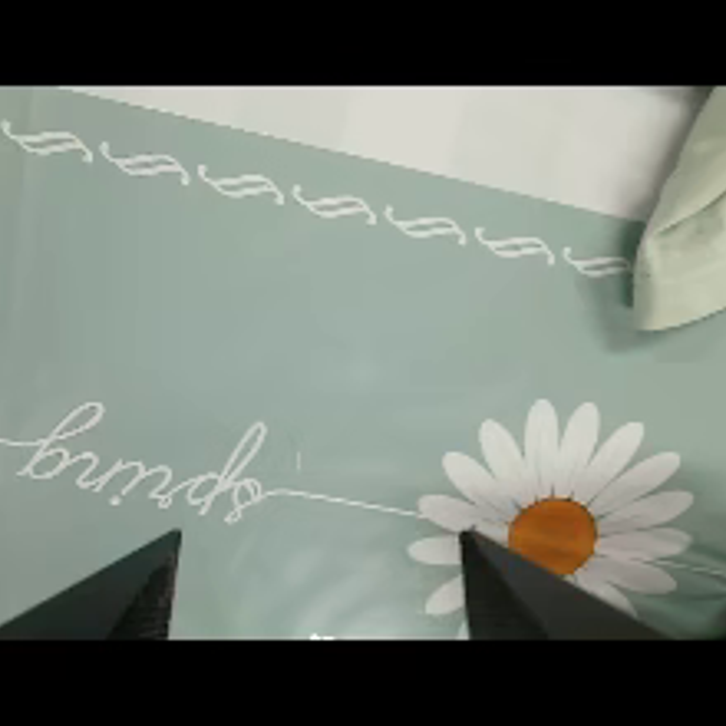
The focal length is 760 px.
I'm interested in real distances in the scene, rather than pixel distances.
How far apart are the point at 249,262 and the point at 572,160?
0.128m

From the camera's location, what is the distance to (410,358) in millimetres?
306

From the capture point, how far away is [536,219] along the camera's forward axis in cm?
30.0

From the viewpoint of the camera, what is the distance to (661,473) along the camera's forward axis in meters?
0.327

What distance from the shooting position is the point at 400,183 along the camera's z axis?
0.291 metres

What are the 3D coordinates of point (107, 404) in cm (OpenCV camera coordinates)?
(-10.2, 1.6, 29.7)

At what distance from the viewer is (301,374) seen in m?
0.303

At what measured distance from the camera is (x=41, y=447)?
0.977 feet

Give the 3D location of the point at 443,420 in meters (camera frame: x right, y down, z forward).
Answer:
(0.033, 0.024, 0.313)

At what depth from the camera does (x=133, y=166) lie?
0.279 meters

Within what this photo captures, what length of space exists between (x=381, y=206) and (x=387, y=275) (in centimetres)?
2.6

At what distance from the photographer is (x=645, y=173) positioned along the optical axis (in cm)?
30.0

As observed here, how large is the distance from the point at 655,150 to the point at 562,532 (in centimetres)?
15.7

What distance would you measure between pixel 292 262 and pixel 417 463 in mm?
98

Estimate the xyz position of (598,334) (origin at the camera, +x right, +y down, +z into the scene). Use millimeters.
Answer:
(95, -11, 313)

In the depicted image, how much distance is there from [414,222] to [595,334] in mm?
87

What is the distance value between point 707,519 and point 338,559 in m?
0.160

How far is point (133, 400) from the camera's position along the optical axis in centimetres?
29.8
